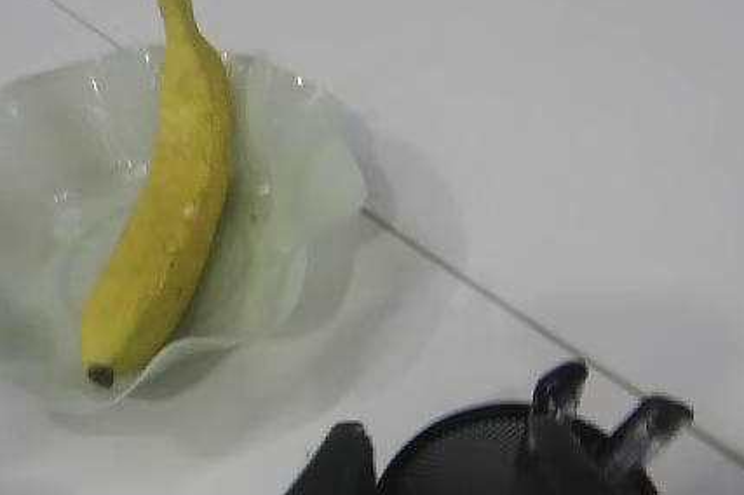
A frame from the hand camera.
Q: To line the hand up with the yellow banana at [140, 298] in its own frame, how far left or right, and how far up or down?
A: left: 12.4 cm / down: 9.1 cm
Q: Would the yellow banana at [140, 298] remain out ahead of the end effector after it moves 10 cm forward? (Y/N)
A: Y
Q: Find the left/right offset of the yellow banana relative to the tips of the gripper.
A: left: 12.4 cm
